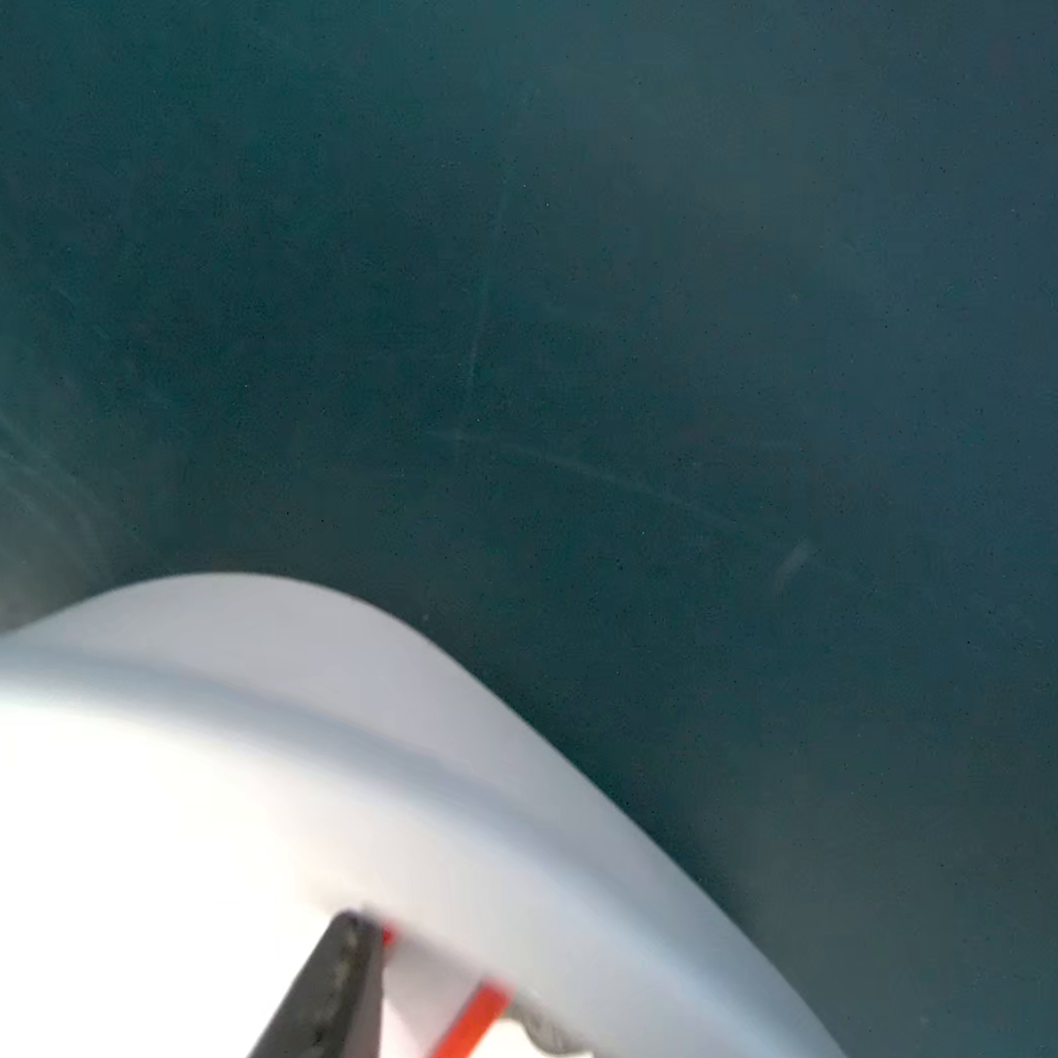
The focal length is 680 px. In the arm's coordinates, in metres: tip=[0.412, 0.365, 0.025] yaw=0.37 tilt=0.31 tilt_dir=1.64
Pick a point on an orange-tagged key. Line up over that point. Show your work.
Orange-tagged key: at (445, 1057)
Spot straight below the gripper: (468, 974)
Error right in the image ≈ -0.003 m
Error up in the image ≈ -0.013 m
Image right, in the arm's axes = (cos(yaw), sin(yaw)) = (cos(0.37), sin(0.37)) = (0.932, 0.362)
Image up, in the arm's axes = (-sin(yaw), cos(yaw)) = (-0.362, 0.932)
Move = error right · image right + error up · image up = -0.003 · (0.932, 0.362) + (-0.013) · (-0.362, 0.932) = (0.002, -0.013) m
Target = tip + move = (0.412, 0.365) + (0.002, -0.013) = (0.414, 0.352) m
Length of the move = √(0.002² + (-0.013)²) = 0.013 m
Lined up already (within 0.02 m)? 0.013 < 0.02, so yes
